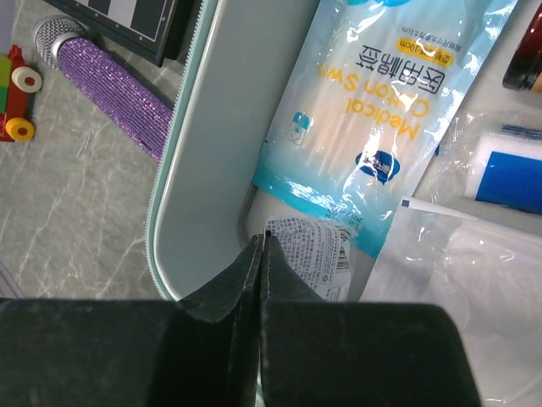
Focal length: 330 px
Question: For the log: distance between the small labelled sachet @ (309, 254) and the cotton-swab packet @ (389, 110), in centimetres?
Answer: Just about 8.3 cm.

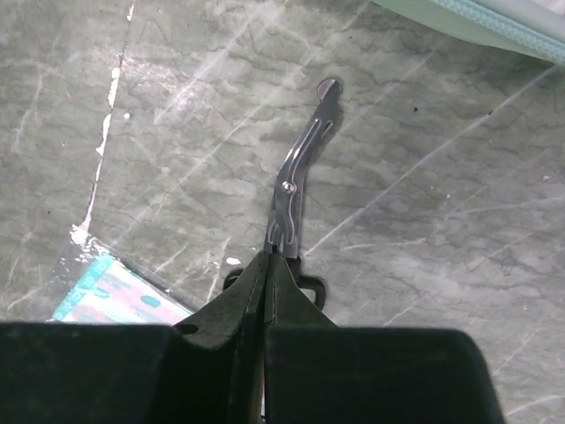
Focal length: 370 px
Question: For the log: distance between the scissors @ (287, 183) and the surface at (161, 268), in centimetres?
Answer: Just about 9.5 cm.

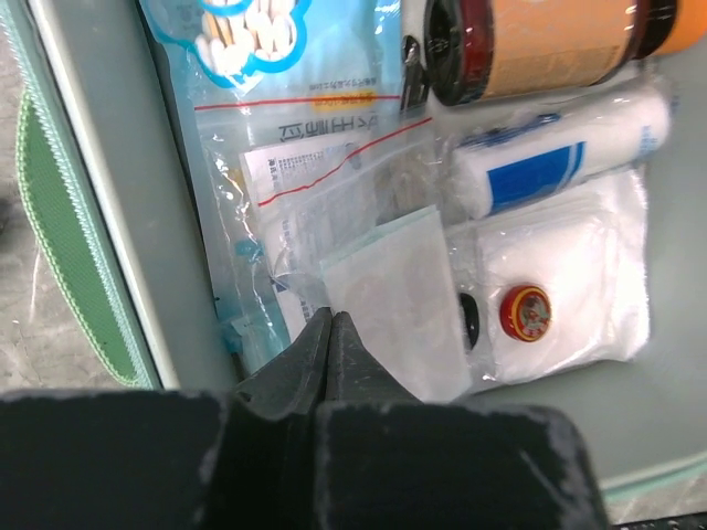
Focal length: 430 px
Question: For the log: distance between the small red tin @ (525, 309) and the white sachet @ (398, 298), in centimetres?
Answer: Just about 6.6 cm.

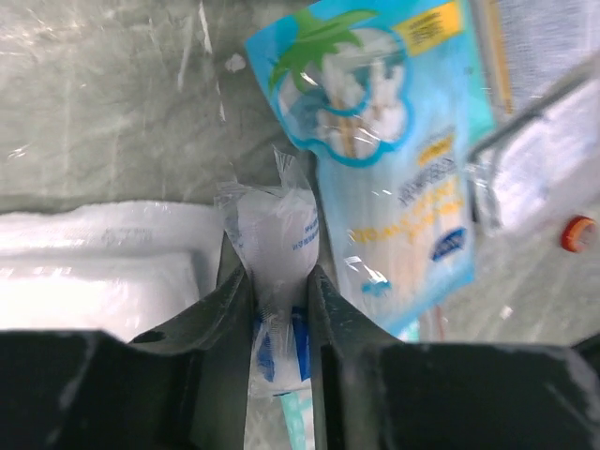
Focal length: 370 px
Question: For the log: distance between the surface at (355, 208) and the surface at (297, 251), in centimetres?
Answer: Just about 3.2 cm.

